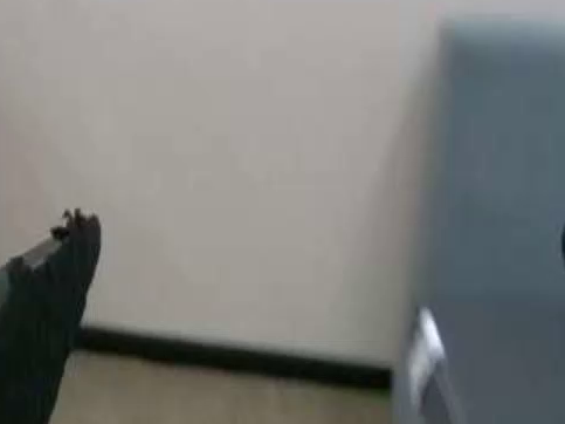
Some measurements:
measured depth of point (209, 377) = 1144 mm
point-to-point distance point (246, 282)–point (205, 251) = 92 mm
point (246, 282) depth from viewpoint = 1111 mm
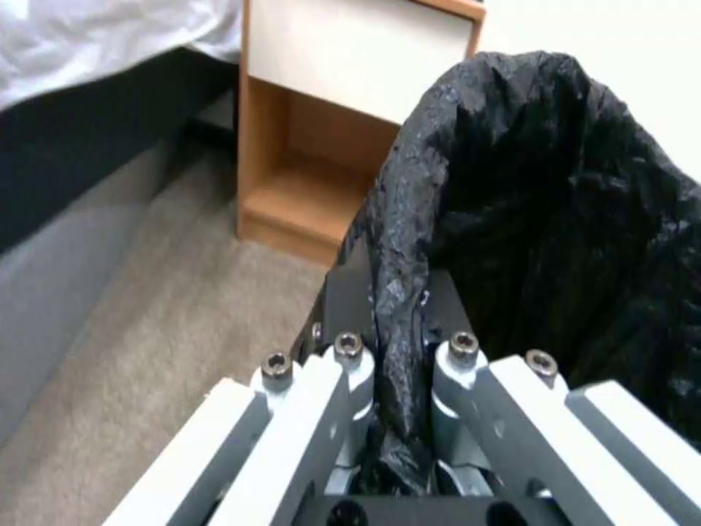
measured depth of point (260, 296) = 689 mm
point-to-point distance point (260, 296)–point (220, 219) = 226 mm
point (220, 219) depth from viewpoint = 826 mm
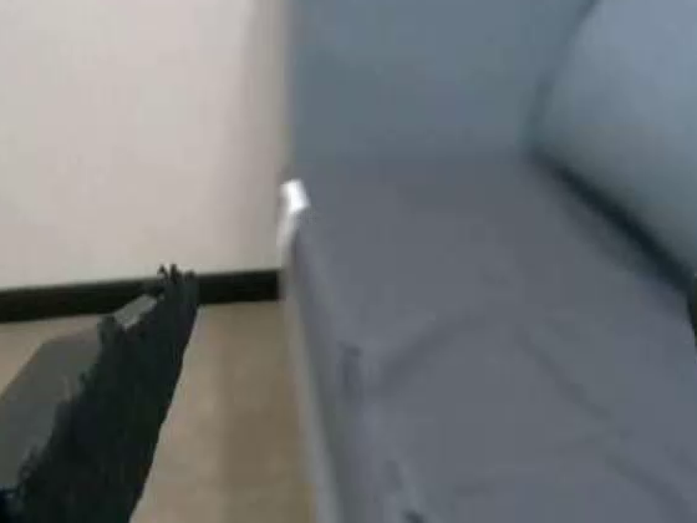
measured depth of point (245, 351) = 1070 mm
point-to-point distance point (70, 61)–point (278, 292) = 451 mm
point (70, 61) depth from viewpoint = 988 mm
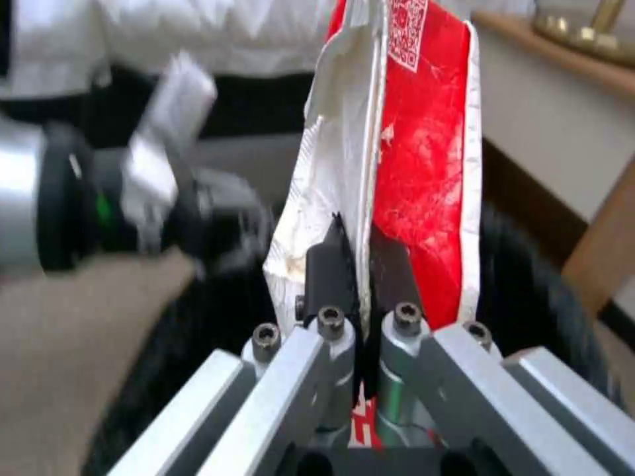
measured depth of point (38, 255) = 192 mm
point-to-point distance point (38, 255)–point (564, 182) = 718 mm
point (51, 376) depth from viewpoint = 532 mm
